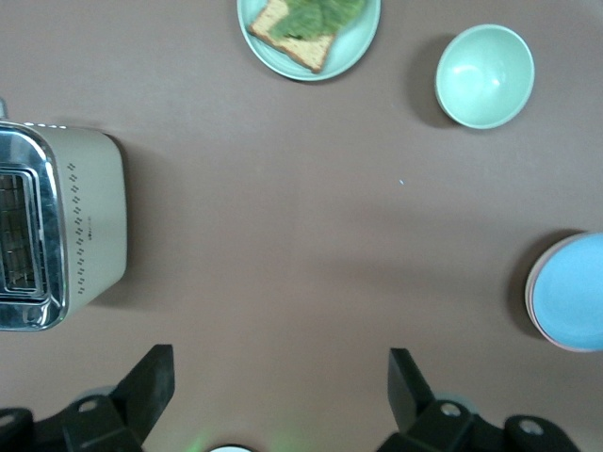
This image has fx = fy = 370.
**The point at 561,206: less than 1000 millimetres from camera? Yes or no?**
Yes

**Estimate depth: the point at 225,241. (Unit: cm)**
60.4 centimetres

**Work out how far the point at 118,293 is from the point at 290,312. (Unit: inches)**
11.7 inches

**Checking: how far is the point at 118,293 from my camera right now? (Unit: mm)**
622 millimetres

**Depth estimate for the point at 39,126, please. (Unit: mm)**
432 millimetres

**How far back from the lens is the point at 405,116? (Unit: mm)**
565 millimetres

